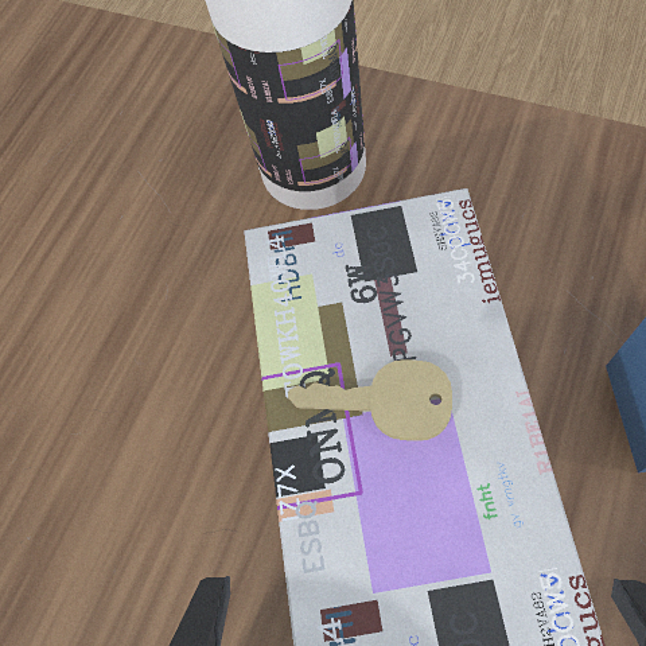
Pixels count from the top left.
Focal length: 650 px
1. L/R offset to the bottle from the tips?
0.031 m to the left
2. Distance of the key from the gripper fingertips?
0.083 m
3. What move in the plane perpendicular to the gripper's axis makes the tool tip face the spot at pixel [544, 124] head-on?
0.090 m to the right; 0.090 m up
4. Distance of the box at [385, 501] from the gripper fingertips?
0.067 m
5. Side offset from my fingertips to the spot at pixel [62, 460]?
0.133 m to the left
6. Please say if the spot at pixel [55, 532] is on the left or right of the tool.
Left
